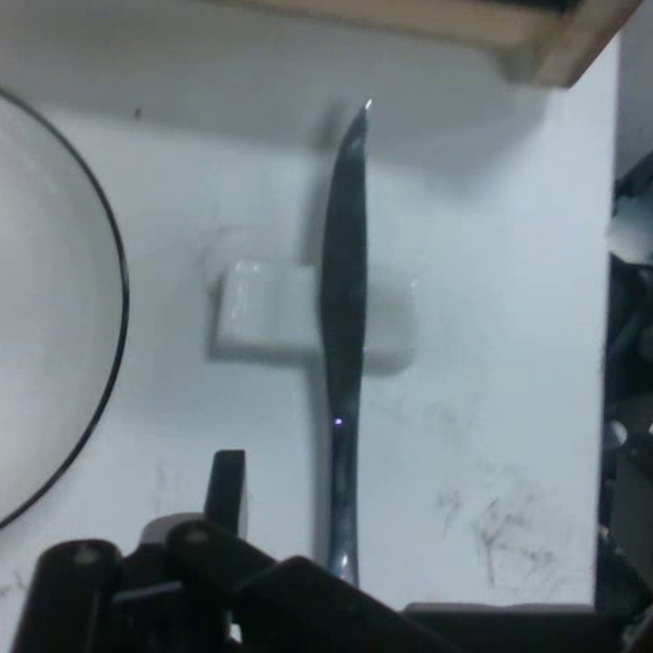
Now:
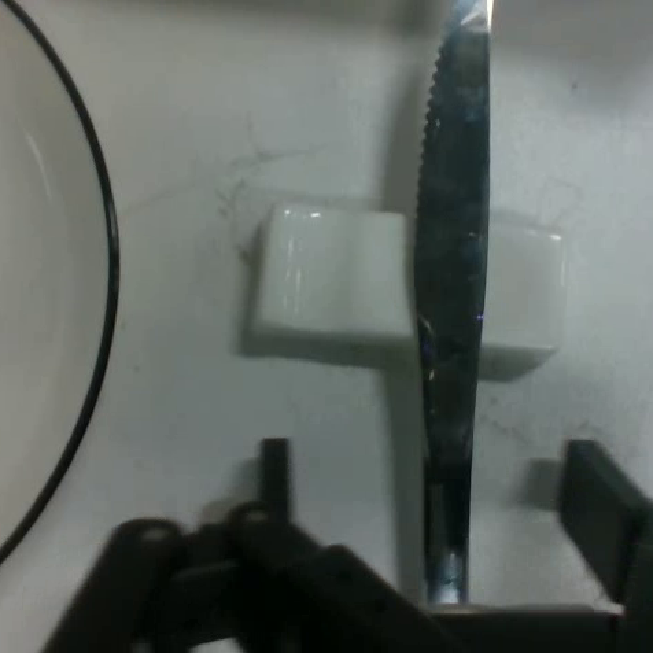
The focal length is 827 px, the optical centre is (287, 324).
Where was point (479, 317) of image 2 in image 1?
[361, 340]
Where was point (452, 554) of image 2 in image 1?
[347, 490]
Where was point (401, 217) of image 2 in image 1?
[314, 269]
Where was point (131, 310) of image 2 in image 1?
[133, 333]
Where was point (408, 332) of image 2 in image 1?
[318, 347]
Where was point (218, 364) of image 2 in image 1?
[193, 368]
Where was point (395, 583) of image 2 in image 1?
[312, 512]
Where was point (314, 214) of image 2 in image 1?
[256, 268]
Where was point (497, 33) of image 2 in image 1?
[379, 147]
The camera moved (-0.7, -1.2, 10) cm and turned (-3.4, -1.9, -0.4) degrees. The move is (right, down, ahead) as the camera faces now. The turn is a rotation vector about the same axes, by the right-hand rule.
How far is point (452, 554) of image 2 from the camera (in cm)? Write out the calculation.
Match in image 1: (347, 490)
Lens distortion: small
Corrected for the turn = (347, 490) rotated by (3.4, 1.9, 0.4) degrees = (373, 440)
Disparity in y = 440 - 554 = -114 px
Pixels from centre = 440 - 324 = 116 px
Depth = (focal length × move down - pixels from centre × move ahead) / disparity = (827 × (-1.2) - 116 × 10) / (-114) = (-992.4 - 1160) / (-114) = -2152.4 / (-114) = 18.9 cm
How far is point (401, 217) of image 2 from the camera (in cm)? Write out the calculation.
Match in image 1: (314, 269)
Lens distortion: small
Corrected for the turn = (314, 269) rotated by (3.4, 1.9, 0.4) degrees = (342, 220)
Disparity in x = 342 - 401 = -59 px
Pixels from centre = 342 - 287 = 55 px
Depth = (focal length × move right - pixels from centre × move ahead) / disparity = (827 × (-0.7) - 55 × 10) / (-59) = (-578.9 - 550) / (-59) = -1128.9 / (-59) = 19.1 cm
